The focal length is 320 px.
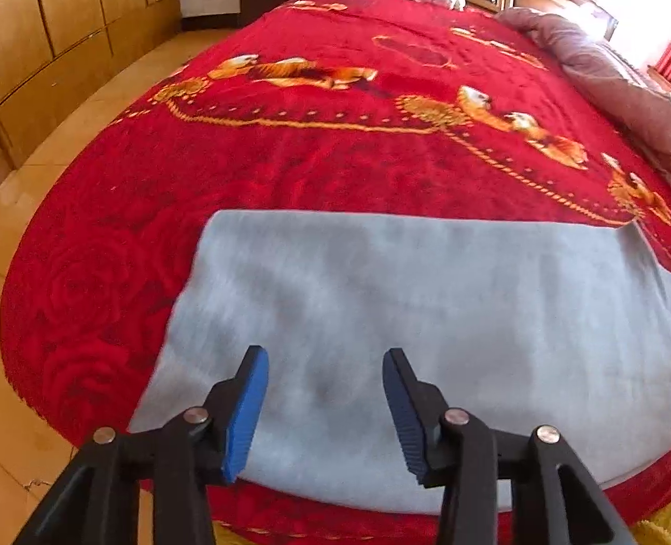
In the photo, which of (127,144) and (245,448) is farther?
(127,144)

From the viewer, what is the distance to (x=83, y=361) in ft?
0.421

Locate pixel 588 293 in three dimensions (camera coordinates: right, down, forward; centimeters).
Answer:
(18.0, 1.4, 17.2)

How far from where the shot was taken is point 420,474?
0.065 m

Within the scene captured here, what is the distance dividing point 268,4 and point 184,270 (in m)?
1.825

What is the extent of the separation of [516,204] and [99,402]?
0.316 m

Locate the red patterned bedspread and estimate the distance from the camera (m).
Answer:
(336,152), 0.229 m

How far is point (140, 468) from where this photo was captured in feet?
0.193

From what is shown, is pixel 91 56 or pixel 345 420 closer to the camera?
pixel 345 420

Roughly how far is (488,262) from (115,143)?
332 millimetres

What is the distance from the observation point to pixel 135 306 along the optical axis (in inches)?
5.86

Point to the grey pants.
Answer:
(440, 312)

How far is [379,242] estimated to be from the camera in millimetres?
177

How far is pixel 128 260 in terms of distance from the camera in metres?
0.164

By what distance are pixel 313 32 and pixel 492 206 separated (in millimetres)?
462

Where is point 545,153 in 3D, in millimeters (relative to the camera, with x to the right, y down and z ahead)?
(246, -138, 291)

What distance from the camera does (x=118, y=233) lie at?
0.174 m

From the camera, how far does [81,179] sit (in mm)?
206

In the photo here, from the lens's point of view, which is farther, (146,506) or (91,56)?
(91,56)
